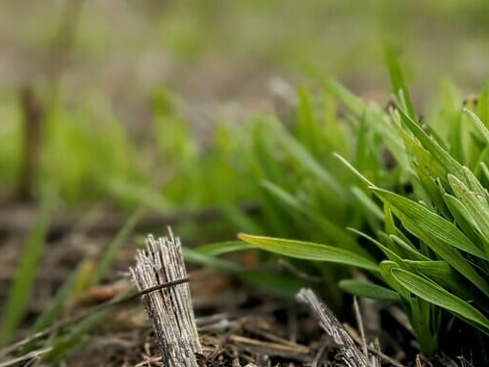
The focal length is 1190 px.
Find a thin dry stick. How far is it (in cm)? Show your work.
Position in the image: (86, 315)
Endpoints: (1, 352), (186, 276)
Size in the image = √((186 − 1)² + (352 − 276)²) = 200 px
Actual size ≈ 5.5 cm
Distance = focal length × actual size ÷ size in the image = 1190 × 5.5 ÷ 200 = 32.7 cm
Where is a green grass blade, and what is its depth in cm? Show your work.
Position in the image: (25, 275)
Endpoints: (2, 346), (50, 196)
Size in the image = √((50 − 2)² + (346 − 196)²) = 157 px
Actual size ≈ 5.2 cm
Distance = focal length × actual size ÷ size in the image = 1190 × 5.2 ÷ 157 = 39.4 cm
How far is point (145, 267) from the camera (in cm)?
30.6
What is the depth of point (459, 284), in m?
0.309
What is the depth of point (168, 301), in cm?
30.5
